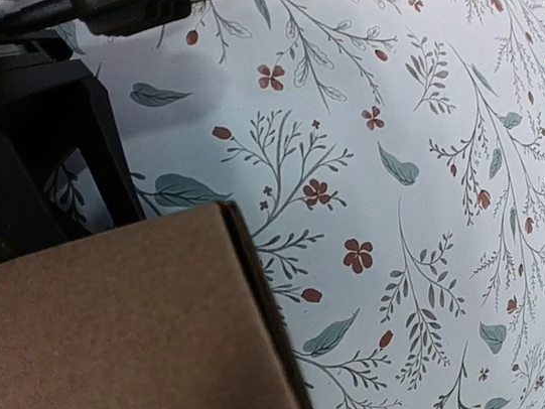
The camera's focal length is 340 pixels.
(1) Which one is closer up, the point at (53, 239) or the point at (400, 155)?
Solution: The point at (53, 239)
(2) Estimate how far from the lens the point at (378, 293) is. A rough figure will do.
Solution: ~0.16 meters
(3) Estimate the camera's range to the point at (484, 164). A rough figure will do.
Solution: ~0.18 meters
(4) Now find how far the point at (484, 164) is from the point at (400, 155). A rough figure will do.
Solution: ~0.07 meters
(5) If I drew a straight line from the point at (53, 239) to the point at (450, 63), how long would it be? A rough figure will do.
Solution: ~0.22 meters
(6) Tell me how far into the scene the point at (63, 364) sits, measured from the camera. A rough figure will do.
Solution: ~0.05 meters
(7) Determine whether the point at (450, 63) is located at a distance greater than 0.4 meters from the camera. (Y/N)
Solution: N
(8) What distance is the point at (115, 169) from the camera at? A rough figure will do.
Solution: ~0.11 meters
